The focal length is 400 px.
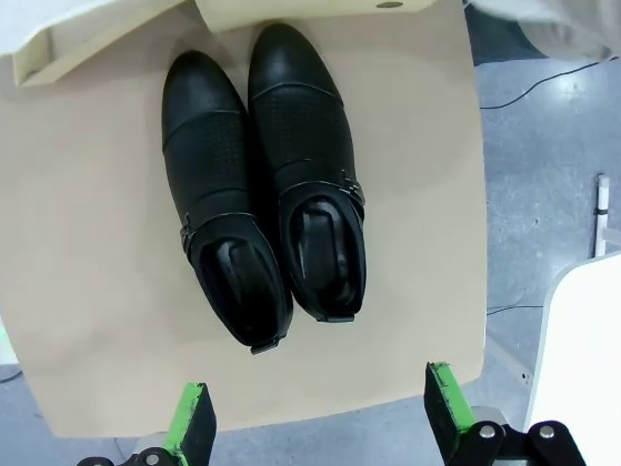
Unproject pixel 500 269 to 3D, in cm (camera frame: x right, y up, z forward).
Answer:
(71.9, -13.3, 142.1)

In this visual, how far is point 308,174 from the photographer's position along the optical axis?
308 millimetres

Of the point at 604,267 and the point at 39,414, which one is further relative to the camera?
the point at 39,414

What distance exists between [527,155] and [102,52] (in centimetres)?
142.5

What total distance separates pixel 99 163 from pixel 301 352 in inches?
11.63

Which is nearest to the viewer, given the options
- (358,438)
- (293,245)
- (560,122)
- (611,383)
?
(293,245)

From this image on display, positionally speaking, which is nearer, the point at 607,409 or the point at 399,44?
the point at 399,44

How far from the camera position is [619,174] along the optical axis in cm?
140.0

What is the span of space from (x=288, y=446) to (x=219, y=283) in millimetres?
1446

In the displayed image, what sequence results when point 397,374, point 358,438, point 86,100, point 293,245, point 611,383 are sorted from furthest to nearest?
1. point 358,438
2. point 611,383
3. point 397,374
4. point 86,100
5. point 293,245

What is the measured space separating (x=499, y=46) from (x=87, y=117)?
2.021 ft

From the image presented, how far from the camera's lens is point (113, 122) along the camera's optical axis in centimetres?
36.5

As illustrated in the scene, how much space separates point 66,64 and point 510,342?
168.2 cm

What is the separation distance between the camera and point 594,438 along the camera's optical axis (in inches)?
22.12

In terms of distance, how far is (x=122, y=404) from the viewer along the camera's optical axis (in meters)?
0.431

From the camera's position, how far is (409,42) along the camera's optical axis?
0.377 metres

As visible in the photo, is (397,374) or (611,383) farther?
(611,383)

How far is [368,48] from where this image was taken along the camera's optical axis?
0.374 meters

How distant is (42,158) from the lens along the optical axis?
364 mm

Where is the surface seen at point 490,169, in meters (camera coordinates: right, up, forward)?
(0.638, 0.231, 1.338)

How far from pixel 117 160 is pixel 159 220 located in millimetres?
76

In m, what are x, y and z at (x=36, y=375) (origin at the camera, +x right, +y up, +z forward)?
(-0.354, -0.179, 0.415)

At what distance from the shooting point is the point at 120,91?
35.9cm
